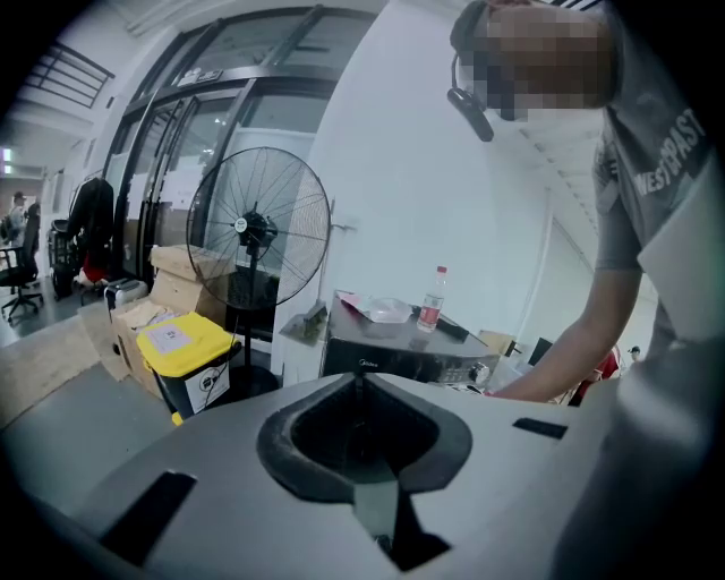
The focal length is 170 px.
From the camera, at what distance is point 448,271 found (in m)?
1.170

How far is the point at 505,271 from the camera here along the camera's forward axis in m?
1.247

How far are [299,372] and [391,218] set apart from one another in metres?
1.215

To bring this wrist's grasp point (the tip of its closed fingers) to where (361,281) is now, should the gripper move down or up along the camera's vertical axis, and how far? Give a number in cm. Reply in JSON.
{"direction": "up", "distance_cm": 11.0}

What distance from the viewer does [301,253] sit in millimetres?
1005

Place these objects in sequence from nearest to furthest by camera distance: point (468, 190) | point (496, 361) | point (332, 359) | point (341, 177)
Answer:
point (332, 359) → point (496, 361) → point (341, 177) → point (468, 190)

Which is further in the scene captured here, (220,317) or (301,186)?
(220,317)

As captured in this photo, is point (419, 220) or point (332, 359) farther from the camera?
point (419, 220)

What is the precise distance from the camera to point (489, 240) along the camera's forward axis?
1.159m

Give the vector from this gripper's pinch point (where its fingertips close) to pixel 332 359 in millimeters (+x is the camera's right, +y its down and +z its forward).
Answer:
(-74, 115, 283)

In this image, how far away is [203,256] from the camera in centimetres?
88.2

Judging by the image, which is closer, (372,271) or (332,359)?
(332,359)

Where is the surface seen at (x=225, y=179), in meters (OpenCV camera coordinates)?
(-1.131, -0.940, 1.075)

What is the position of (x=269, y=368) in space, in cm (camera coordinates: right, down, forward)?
(-74.0, 64.3, 123.2)

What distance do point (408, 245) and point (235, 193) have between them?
1433mm

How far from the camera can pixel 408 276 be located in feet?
3.747

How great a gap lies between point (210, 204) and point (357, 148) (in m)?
1.299

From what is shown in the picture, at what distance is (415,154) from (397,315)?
1.101 metres

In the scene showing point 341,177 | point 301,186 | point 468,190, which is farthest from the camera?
point 468,190

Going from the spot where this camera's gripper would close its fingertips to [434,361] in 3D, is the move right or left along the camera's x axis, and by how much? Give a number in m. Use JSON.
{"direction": "right", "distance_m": 0.192}

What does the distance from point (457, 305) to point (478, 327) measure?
377 millimetres

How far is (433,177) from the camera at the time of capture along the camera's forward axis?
3.273ft

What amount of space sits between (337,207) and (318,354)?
938 millimetres

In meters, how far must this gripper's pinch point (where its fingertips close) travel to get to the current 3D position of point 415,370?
0.371

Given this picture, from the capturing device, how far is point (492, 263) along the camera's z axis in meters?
1.208

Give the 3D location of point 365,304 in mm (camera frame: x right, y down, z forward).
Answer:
(18, 45, 553)

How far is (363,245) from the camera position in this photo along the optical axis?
105.8 centimetres
